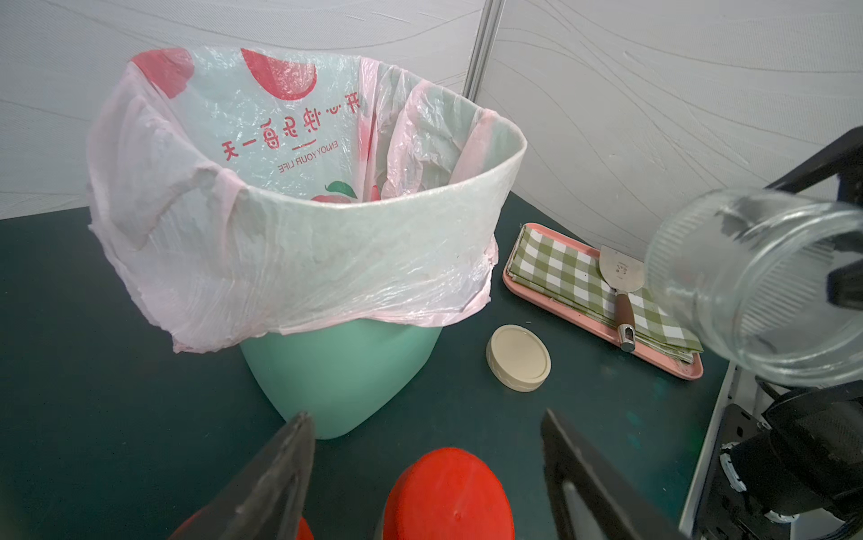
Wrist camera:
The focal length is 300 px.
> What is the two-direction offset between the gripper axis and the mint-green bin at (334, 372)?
It's 6.2 cm to the left and 6.7 cm down.
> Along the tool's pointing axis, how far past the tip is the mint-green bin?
It's 8.8 cm.
